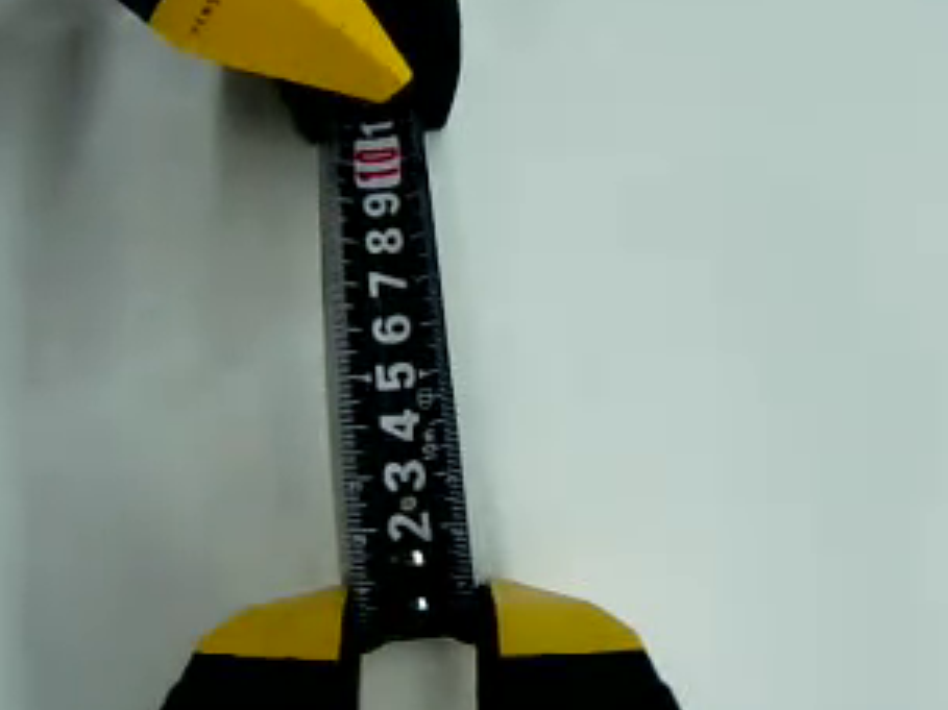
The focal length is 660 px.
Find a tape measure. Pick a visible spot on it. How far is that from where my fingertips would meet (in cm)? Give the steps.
Where the fingertips would meet: pixel (440, 574), depth ≈ 12.5 cm
Tape measure: pixel (411, 583), depth ≈ 10.9 cm
Ahead = object depth - fingertip depth = 10.9 - 12.5 = -1.6 cm
Right of the fingertips ≈ -0.6 cm
Down from the fingertips ≈ -0.6 cm
Distance = √(ahead² + right² + down²) = √((-1.6)² + (-0.6)² + (-0.6)²) = 1.8 cm
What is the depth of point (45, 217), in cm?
16.0
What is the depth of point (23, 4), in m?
0.20
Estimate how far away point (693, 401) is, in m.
0.14
